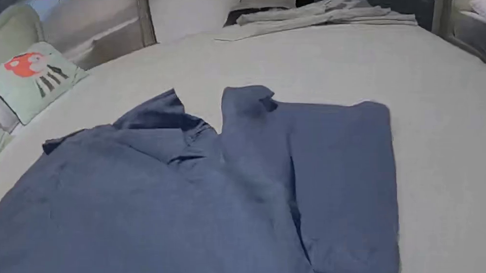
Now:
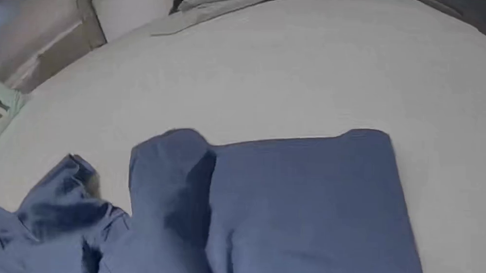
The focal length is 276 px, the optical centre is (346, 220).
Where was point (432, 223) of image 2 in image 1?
[404, 146]
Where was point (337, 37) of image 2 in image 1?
[364, 56]
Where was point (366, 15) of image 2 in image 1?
[390, 44]
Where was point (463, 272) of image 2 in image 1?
[420, 167]
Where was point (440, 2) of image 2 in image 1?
[468, 43]
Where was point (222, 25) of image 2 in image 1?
[276, 39]
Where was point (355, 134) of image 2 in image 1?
[365, 104]
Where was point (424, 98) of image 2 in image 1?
[417, 94]
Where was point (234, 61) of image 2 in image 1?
[288, 63]
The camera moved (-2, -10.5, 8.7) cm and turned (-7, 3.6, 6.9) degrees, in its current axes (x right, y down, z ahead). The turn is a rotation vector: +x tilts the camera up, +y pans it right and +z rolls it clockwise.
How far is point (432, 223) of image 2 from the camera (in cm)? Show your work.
In image 1: (404, 146)
Lens distortion: small
Without the rotation = (404, 146) rotated by (7, -3.6, -6.9) degrees = (377, 104)
Parallax in y = 104 - 223 = -119 px
Pixels from centre = 104 - 220 = -116 px
Depth = (focal length * move down - pixels from centre * move ahead) / parallax = (276 * (-10.5) - (-116) * 8.7) / (-119) = (-2898 - (-1009.2)) / (-119) = -1888.8 / (-119) = 15.9 cm
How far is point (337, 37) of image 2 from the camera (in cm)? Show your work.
In image 1: (364, 56)
Lens distortion: too large to triangulate
Depth by eye ≈ 32.4 cm
